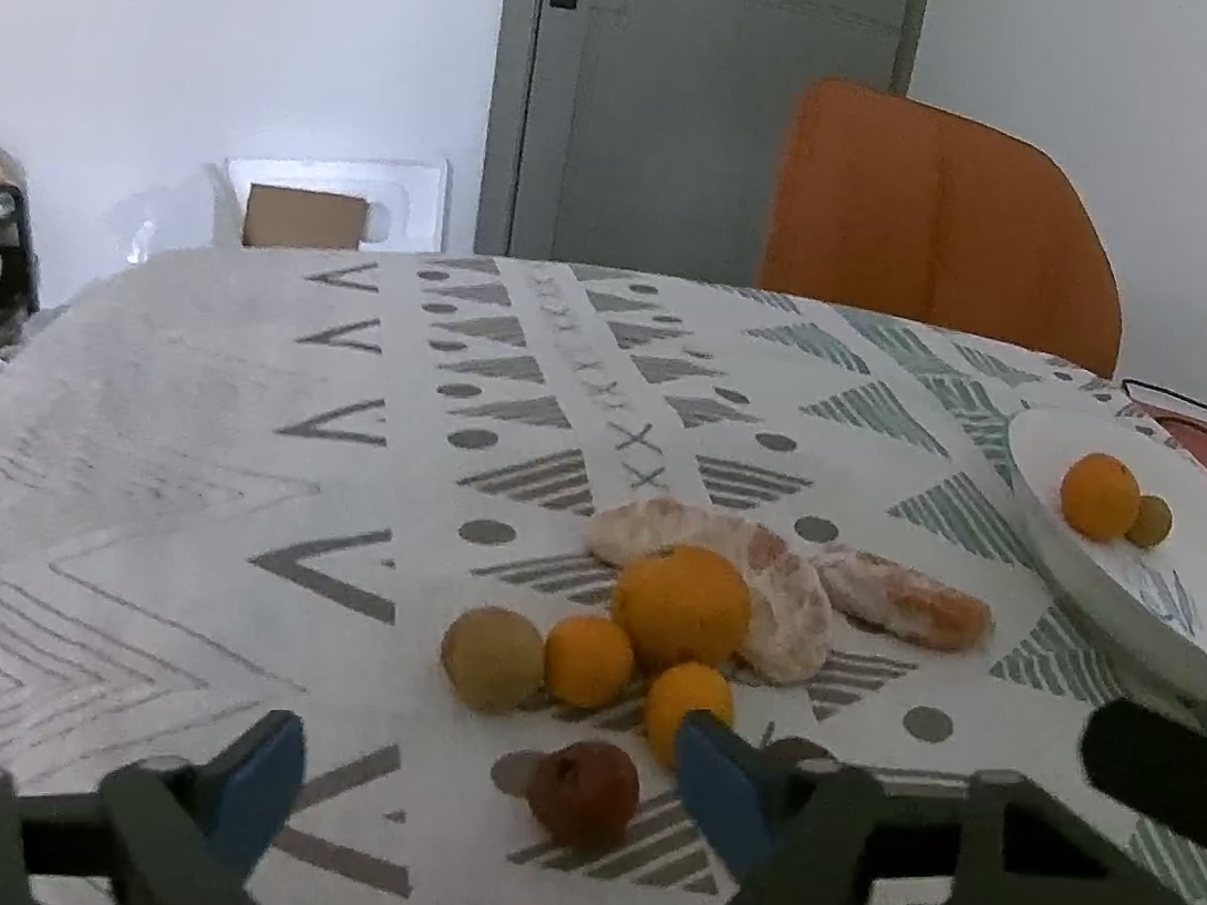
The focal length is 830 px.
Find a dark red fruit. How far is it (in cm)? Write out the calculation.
Pixel: (584, 791)
Edges: (532, 813), (639, 782)
Apparent size = sqrt((639 - 532)**2 + (813 - 782)**2) = 111 px
True size ~ 2.6 cm
Distance = focal length * true size / apparent size = 830 * 2.6 / 111 = 19.4 cm
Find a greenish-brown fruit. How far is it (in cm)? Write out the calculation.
Pixel: (493, 658)
Edges: (492, 606), (492, 715)
Apparent size = 715 - 606 = 109 px
True size ~ 2.8 cm
Distance = focal length * true size / apparent size = 830 * 2.8 / 109 = 21.3 cm
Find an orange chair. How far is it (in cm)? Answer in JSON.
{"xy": [936, 224], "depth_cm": 75.5}
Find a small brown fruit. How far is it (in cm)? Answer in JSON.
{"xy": [1148, 523], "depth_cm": 31.1}
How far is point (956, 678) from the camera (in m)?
0.242
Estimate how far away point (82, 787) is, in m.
0.175
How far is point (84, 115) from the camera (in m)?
1.431
